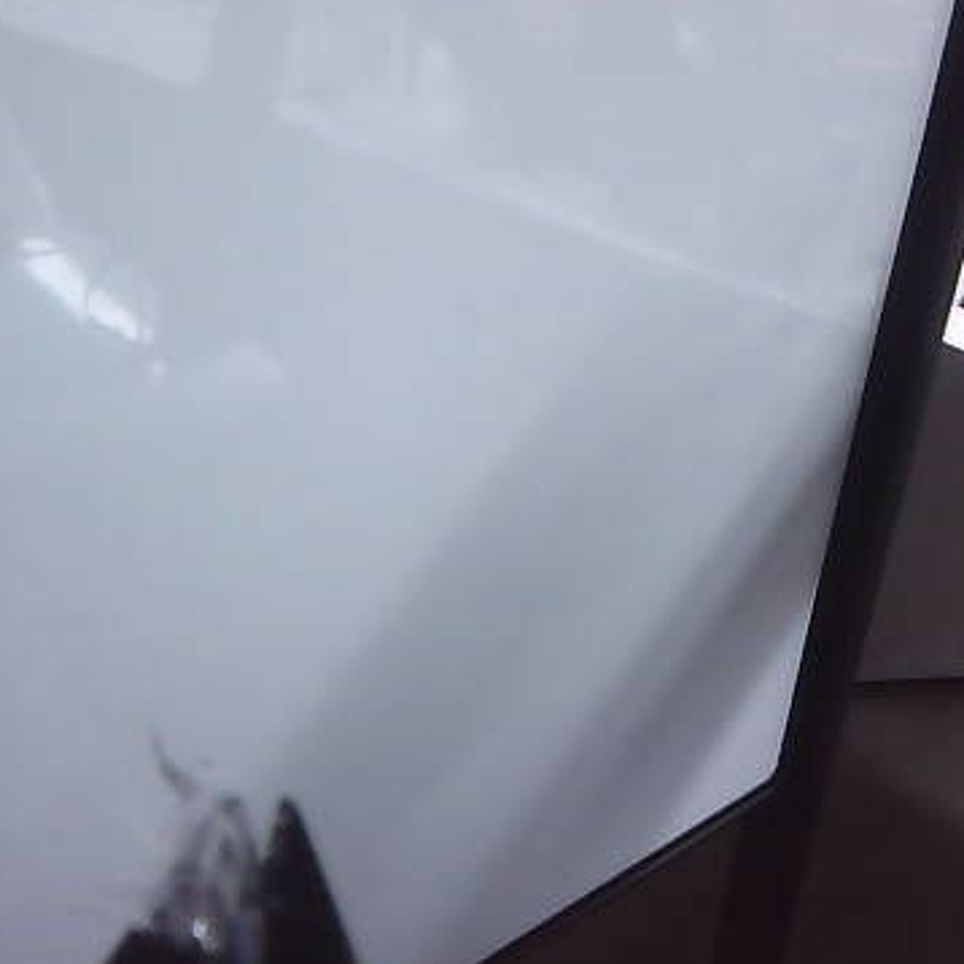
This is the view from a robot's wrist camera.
lateral correction for the whiteboard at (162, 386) (millimetres): 53 to the left
the whiteboard along-axis offset from the jaw tips (millimetres): 241
